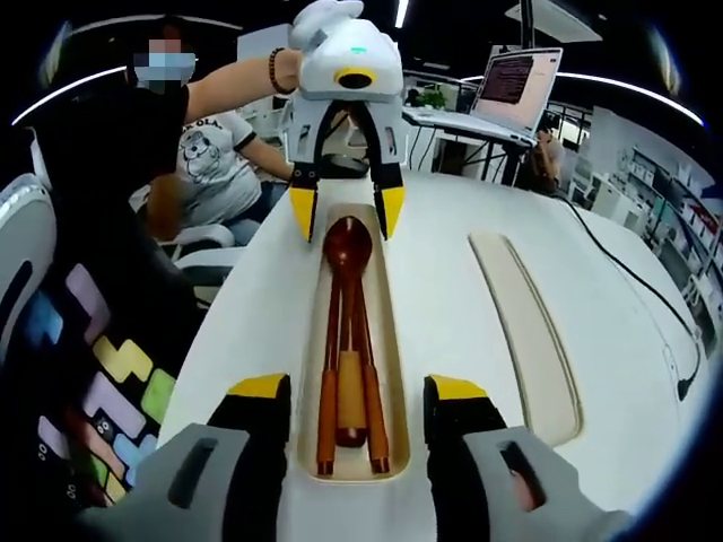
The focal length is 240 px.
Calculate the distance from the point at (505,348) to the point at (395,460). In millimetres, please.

111 mm

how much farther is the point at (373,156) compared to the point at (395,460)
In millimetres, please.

105 mm

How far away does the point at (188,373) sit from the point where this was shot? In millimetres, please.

120 mm

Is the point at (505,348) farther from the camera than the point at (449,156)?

No

